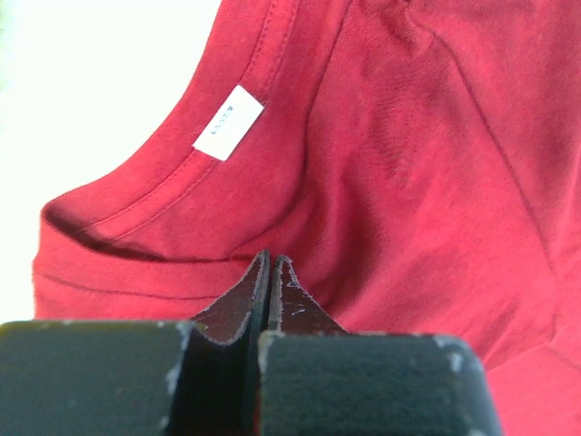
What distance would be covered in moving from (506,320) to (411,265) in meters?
0.080

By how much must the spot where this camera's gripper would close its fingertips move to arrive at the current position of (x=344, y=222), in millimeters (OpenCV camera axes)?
(31, -17, 11)

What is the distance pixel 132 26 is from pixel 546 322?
264 mm

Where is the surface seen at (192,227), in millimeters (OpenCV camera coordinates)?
(-41, 3, 149)

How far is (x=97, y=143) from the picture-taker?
5.28 inches

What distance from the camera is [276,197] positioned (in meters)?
0.151

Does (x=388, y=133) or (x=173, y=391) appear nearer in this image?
(x=173, y=391)

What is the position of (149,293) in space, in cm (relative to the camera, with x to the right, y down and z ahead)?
(-6.2, 3.3, 15.7)

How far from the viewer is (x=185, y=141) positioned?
136 millimetres

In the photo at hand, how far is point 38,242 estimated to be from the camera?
0.464ft

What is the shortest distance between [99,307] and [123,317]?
0.037 feet

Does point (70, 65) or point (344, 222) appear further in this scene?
point (344, 222)

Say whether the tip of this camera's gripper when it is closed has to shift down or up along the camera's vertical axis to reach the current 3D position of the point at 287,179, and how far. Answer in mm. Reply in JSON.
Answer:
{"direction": "up", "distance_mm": 35}

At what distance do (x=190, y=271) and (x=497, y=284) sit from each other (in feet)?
0.536

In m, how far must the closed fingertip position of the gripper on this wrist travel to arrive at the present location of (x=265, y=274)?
0.030

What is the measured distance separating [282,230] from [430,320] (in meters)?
0.101

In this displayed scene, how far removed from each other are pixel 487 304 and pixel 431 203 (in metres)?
0.079

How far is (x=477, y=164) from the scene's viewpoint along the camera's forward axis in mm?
162

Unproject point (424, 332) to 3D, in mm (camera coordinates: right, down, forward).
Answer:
(74, 62, 194)

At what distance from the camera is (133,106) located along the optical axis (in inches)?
5.16

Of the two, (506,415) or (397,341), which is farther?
(506,415)

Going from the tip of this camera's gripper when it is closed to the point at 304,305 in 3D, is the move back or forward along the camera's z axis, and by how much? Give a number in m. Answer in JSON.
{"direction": "back", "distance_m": 0.058}

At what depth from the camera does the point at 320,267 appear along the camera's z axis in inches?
6.48

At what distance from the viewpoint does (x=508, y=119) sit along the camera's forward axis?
16.0 cm

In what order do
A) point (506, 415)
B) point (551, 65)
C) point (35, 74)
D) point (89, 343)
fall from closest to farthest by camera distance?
point (89, 343) → point (35, 74) → point (551, 65) → point (506, 415)

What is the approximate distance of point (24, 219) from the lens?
0.459 ft

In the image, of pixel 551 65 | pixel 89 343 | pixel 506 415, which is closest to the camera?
pixel 89 343
